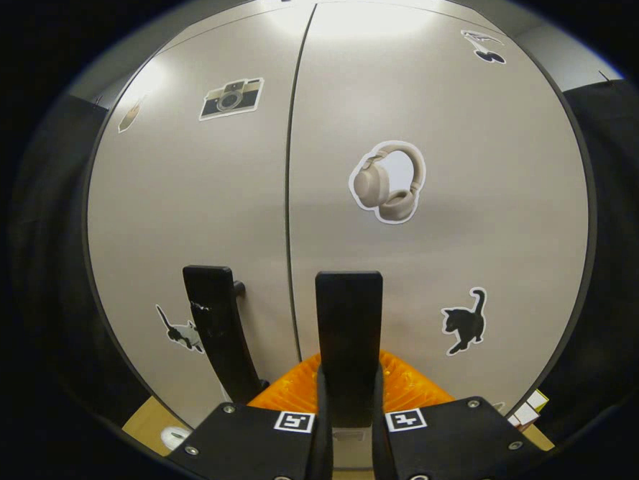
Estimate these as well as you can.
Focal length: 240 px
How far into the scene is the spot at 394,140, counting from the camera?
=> About 12.4 centimeters.
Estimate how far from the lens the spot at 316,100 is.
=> About 13.0 centimeters.
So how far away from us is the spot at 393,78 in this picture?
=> About 12.1 centimeters.
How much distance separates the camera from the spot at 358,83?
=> About 12.5 centimeters.
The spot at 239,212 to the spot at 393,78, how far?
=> About 15.4 centimeters.
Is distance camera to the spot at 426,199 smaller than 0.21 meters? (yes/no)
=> Yes.
